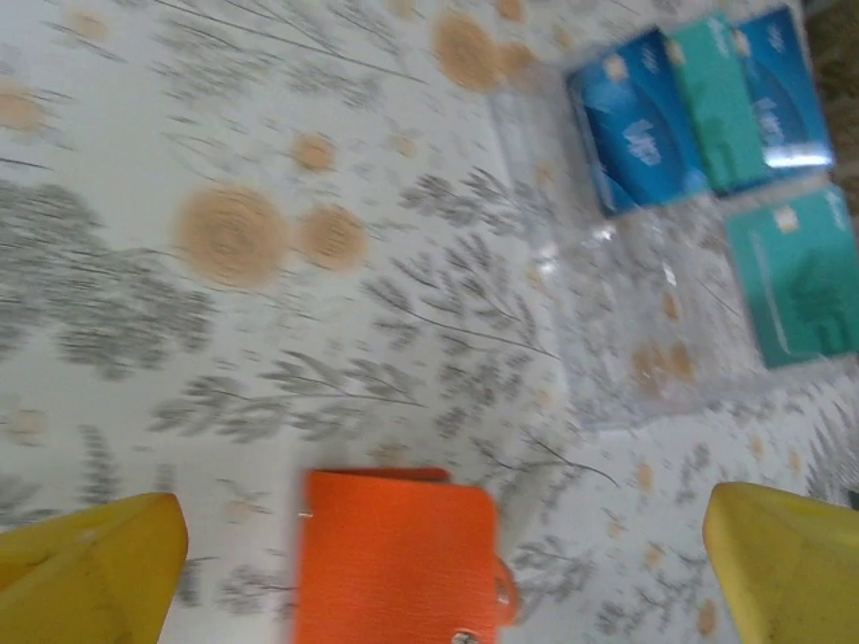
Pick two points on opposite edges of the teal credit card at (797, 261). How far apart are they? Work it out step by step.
Physical span ≈ 8.2 cm
Edges: (781, 202), (824, 355)
Apparent span = sqrt((824 - 781)^2 + (355 - 202)^2) = 159 px
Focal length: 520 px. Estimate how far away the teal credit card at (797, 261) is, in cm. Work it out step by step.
Distance from the camera = focal length * physical span / apparent span = 520 * 8.2 / 159 = 26.8 cm
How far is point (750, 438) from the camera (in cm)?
38.9
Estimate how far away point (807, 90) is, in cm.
25.6
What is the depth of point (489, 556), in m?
0.178
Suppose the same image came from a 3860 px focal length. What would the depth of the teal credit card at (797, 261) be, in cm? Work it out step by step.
Distance from the camera = focal length * physical span / apparent span = 3860 * 8.2 / 159 = 199.1 cm
